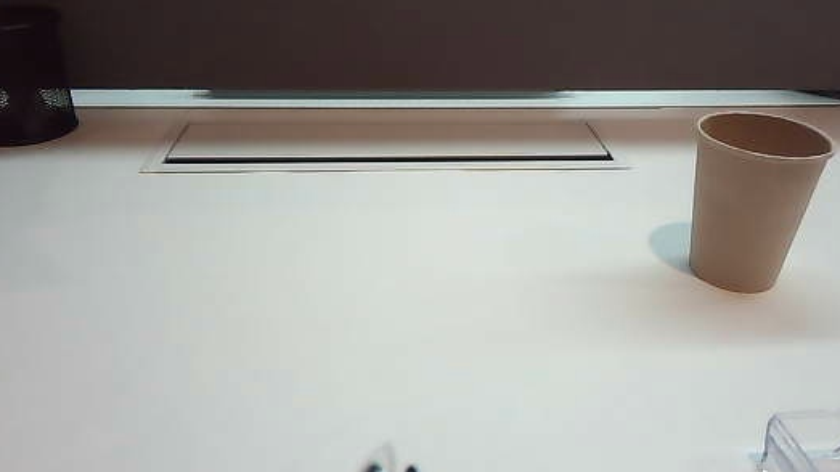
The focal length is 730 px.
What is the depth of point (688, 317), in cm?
42.2
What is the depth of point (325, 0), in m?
0.650
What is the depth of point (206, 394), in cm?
35.1
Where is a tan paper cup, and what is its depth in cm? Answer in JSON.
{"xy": [758, 161], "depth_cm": 39.9}
